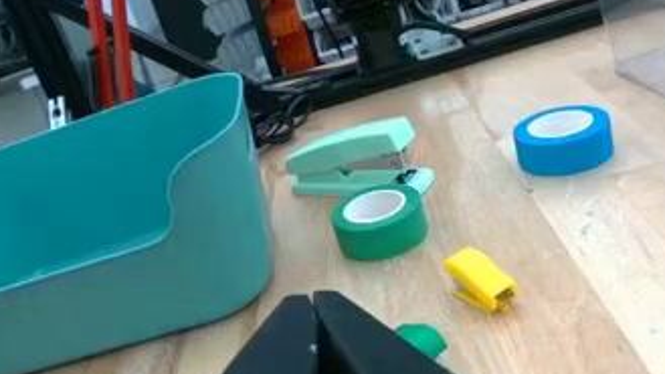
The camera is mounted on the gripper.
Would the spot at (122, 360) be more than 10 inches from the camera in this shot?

Yes.

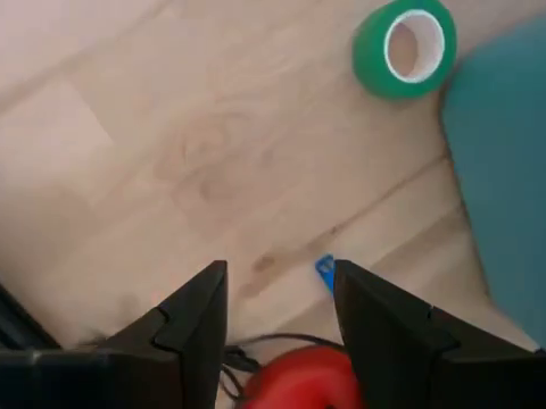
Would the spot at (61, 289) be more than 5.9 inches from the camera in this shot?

Yes.

